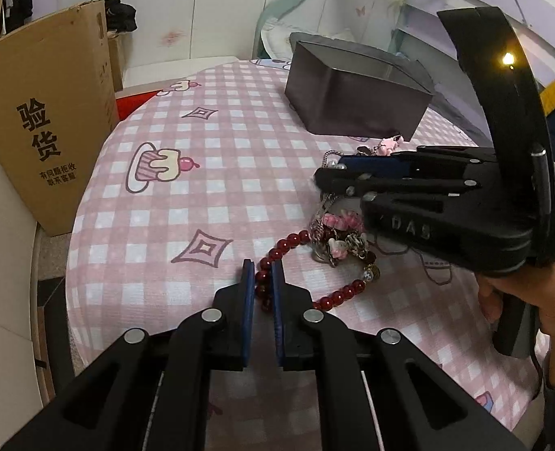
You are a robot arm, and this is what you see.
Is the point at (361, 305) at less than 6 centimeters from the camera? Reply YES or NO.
NO.
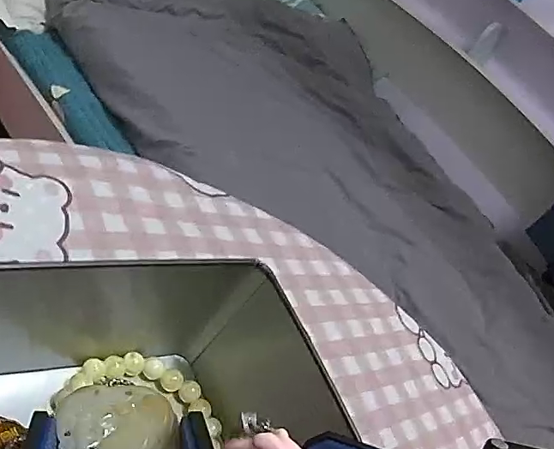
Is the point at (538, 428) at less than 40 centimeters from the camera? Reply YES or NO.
NO.
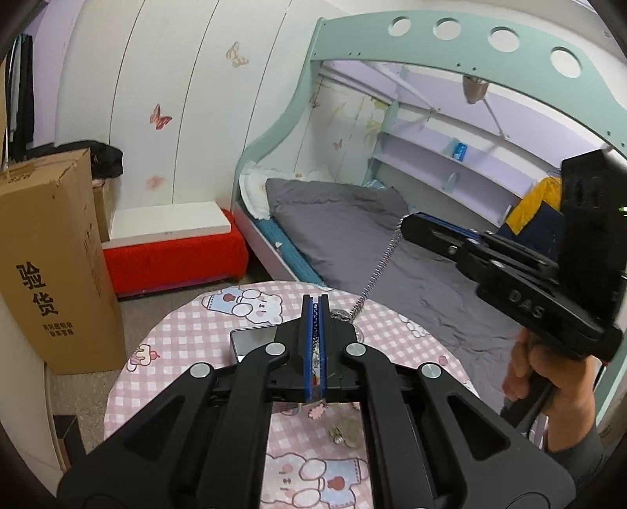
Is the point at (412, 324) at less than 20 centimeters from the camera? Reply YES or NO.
NO.
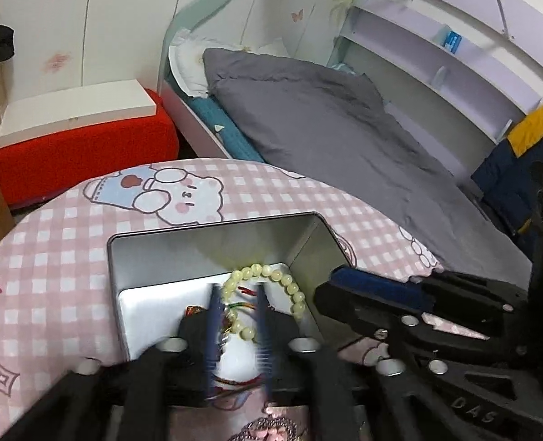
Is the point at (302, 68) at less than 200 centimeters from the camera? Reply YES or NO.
YES.
